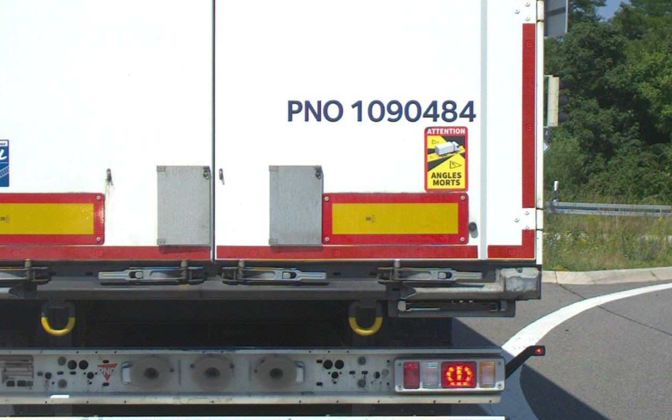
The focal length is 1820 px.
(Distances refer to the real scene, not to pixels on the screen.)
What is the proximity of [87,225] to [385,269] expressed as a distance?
115 cm

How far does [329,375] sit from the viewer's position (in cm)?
962

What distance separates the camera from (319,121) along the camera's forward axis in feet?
23.6

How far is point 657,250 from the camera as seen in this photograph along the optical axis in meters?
27.1

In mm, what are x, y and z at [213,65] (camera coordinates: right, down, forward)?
(-492, -583, 7352)

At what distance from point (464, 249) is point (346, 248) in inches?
18.3

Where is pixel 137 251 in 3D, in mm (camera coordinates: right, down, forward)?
(-802, 165, 7355)

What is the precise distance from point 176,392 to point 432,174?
135cm

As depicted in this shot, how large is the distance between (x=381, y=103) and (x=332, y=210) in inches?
23.5

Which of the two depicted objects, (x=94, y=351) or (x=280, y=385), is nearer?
(x=280, y=385)

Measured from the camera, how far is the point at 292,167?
7330 millimetres

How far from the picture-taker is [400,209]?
7028mm

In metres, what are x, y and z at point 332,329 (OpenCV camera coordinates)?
(-0.02, 0.58, 8.95)

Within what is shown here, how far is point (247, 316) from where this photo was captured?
9.08 m

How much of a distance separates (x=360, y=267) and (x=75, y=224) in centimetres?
110

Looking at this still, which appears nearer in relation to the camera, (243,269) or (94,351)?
(243,269)

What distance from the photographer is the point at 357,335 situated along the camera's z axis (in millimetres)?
8880

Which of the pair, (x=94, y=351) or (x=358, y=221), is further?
(x=94, y=351)

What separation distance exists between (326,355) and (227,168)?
249 cm

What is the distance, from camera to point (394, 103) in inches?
293

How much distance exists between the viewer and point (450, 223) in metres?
7.00
